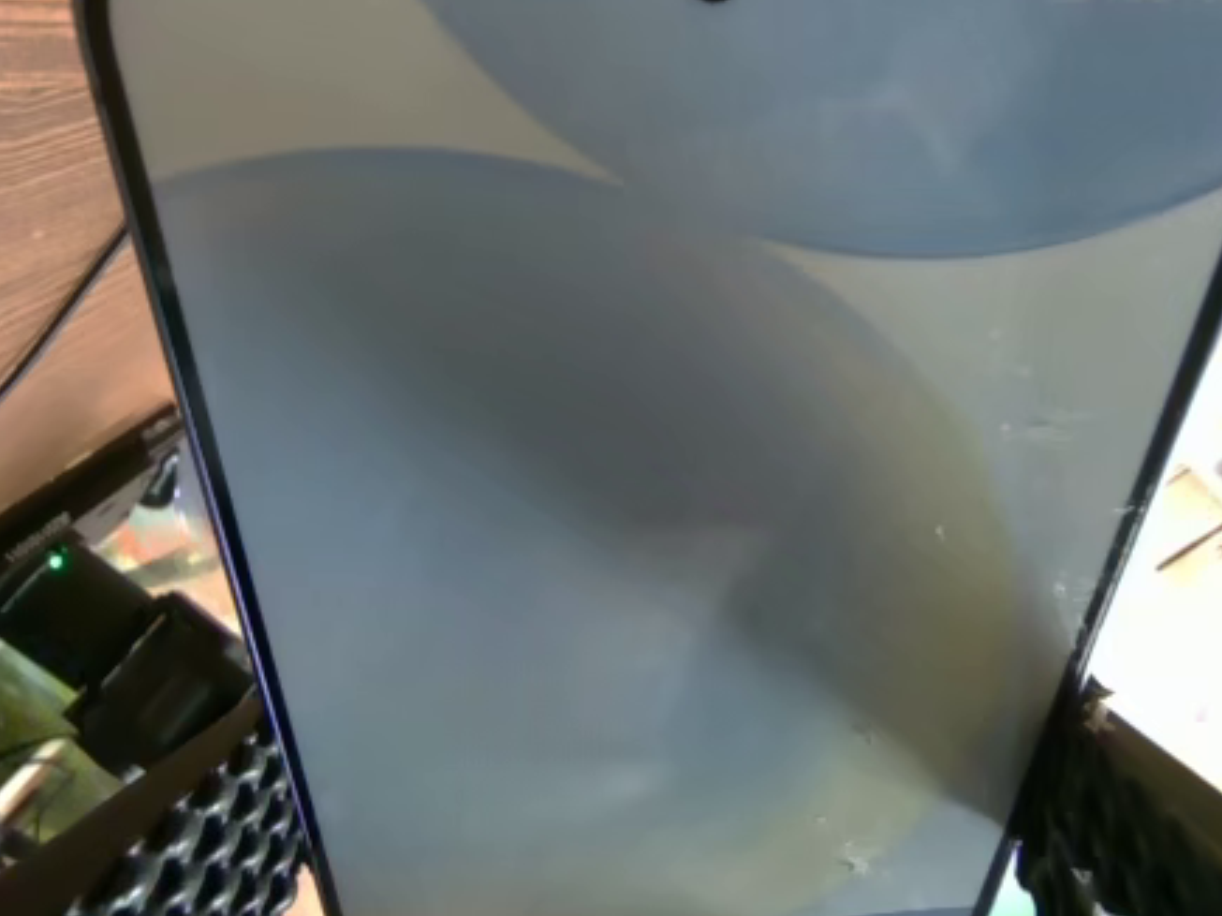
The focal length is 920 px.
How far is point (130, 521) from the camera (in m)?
0.566
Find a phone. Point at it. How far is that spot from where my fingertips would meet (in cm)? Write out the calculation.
Where the fingertips would meet: at (618, 743), depth ≈ 9.5 cm
Phone: at (681, 479), depth ≈ 7.4 cm
Ahead = object depth - fingertip depth = 7.4 - 9.5 = -2.1 cm
Right of the fingertips ≈ 0.5 cm
Down from the fingertips ≈ -2.9 cm
Straight-line distance = √(ahead² + right² + down²) = √((-2.1)² + 0.5² + (-2.9)²) = 3.6 cm
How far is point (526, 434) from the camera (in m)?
0.073
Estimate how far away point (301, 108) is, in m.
0.061
